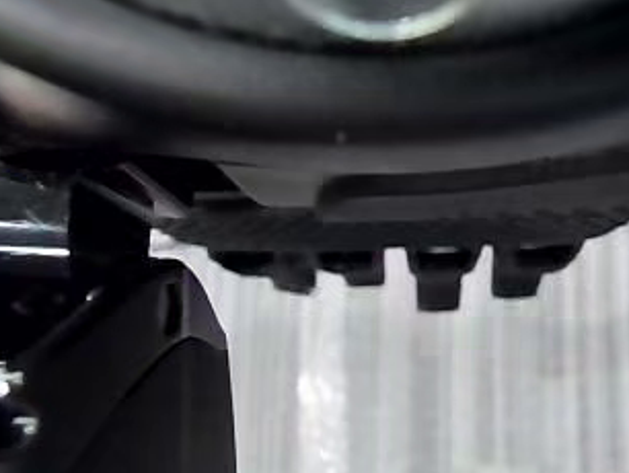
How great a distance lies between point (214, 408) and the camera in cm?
8.5

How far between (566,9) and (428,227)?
0.037 meters

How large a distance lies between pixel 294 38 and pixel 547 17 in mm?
20

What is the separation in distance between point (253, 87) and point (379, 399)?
62.0 centimetres

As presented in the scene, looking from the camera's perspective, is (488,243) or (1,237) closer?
(1,237)

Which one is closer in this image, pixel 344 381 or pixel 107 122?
pixel 107 122

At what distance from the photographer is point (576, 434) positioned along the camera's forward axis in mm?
579

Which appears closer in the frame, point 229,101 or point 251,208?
point 229,101

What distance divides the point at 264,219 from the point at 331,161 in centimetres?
2.1

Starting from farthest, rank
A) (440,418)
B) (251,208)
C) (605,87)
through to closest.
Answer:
1. (440,418)
2. (251,208)
3. (605,87)

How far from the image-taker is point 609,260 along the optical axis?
0.618m

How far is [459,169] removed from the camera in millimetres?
66

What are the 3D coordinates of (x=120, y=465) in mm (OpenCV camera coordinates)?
(-20, 24, 63)

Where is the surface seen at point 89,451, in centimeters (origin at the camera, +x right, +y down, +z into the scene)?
(-2.2, 2.1, 5.8)

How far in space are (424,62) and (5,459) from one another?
4.7 centimetres

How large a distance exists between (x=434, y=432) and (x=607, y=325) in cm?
20.3

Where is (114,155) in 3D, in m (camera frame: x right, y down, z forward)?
(-0.019, -0.008, 0.062)

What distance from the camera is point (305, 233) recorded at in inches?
3.32

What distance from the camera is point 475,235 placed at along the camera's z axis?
0.281 feet

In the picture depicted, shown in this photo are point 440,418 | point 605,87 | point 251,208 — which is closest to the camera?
point 605,87

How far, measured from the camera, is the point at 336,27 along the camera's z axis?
5.2cm

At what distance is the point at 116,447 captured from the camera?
2.46 inches

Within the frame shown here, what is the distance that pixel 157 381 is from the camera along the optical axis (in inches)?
2.78
